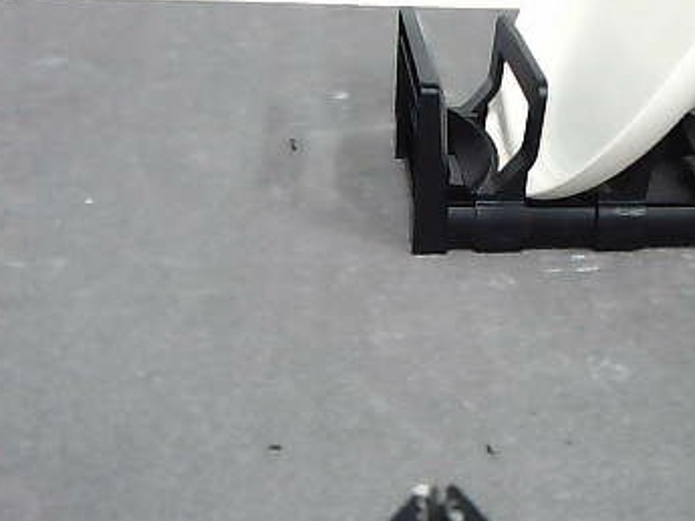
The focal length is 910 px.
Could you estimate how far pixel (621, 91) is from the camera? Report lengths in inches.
roughly 16.7 in
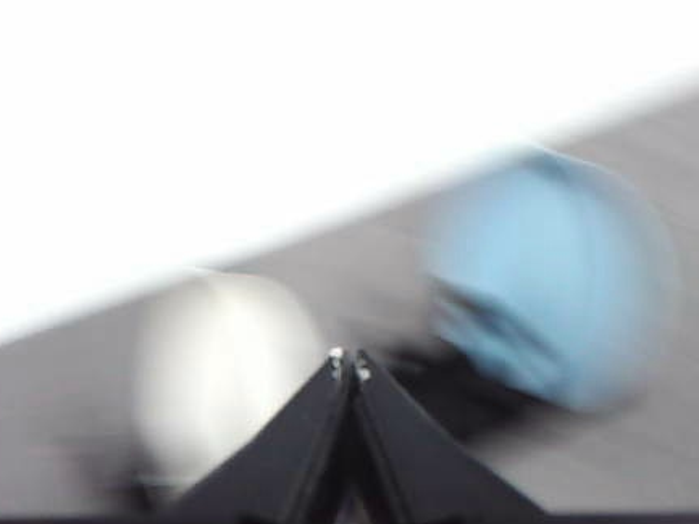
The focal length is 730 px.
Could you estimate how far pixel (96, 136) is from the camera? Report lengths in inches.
roughly 29.2 in
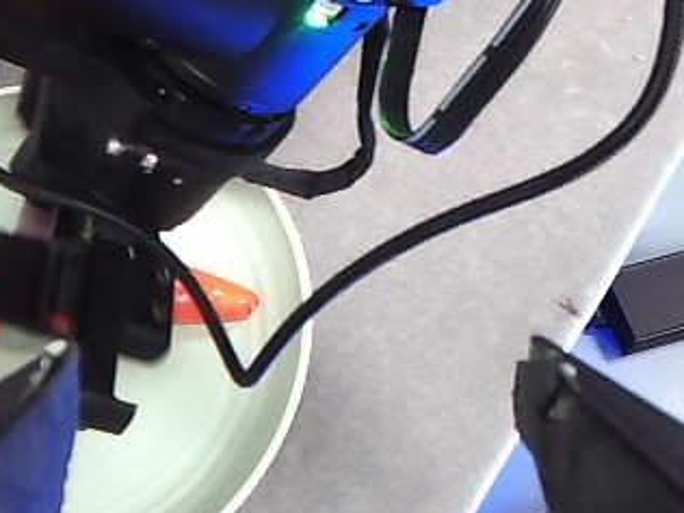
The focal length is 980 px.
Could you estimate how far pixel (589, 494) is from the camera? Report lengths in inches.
roughly 4.4 in
